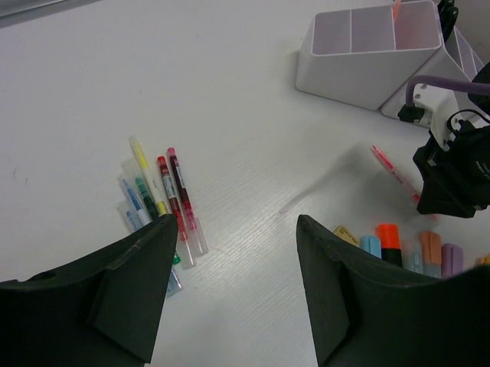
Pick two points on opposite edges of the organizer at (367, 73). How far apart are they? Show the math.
True size ≈ 18.2 cm
Edges: (297, 68), (438, 47)
Size in pixels = √((438 − 297)² + (68 − 47)²) = 143 px
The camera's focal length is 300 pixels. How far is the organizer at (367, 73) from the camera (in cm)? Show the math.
Depth = focal length × true size / size in pixels = 300 × 18.2 / 143 = 38.2 cm
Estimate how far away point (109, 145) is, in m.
0.370
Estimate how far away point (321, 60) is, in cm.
40.6
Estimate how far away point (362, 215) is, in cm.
40.0
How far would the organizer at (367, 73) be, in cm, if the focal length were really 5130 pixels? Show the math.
Depth = focal length × true size / size in pixels = 5130 × 18.2 / 143 = 652.9 cm
